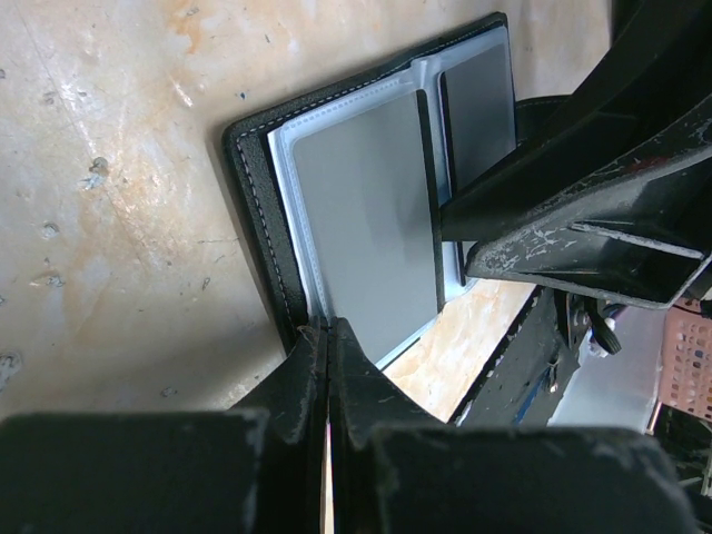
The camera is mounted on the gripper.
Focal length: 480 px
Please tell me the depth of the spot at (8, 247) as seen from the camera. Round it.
Approx. 9 centimetres.
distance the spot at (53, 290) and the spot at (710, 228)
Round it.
Approx. 19 centimetres.
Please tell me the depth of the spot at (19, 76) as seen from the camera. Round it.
Approx. 8 centimetres.
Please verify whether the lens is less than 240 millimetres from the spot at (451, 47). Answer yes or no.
Yes.
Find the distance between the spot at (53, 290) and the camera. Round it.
Approx. 9 centimetres.
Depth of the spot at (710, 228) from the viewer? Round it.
Approx. 16 centimetres.
